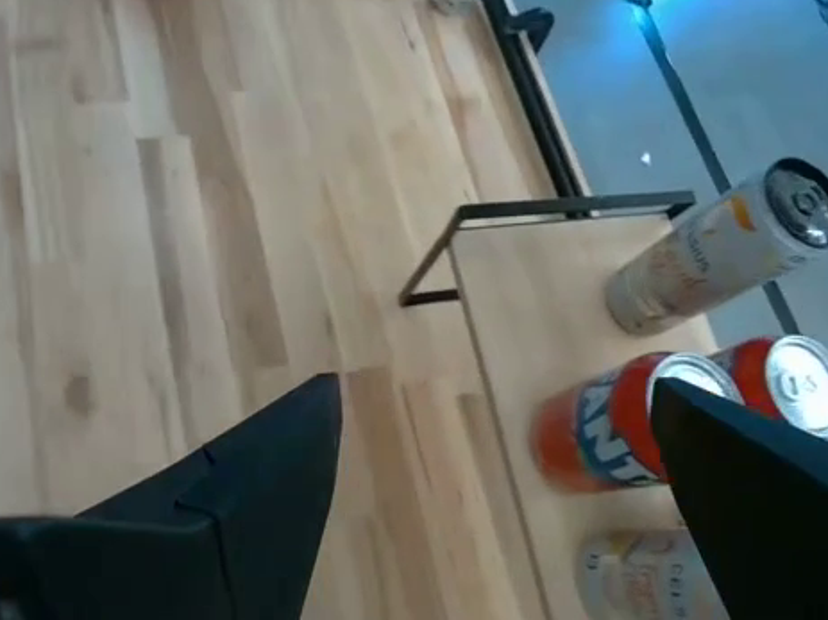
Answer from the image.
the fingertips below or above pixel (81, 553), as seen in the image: Above.
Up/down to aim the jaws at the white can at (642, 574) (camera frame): Down.
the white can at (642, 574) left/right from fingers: 8.3 cm to the right.
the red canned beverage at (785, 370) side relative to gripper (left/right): Right.
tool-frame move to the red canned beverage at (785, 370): 16.2 cm to the right / 8.6 cm down / 17.4 cm forward.
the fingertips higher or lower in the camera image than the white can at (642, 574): Higher.
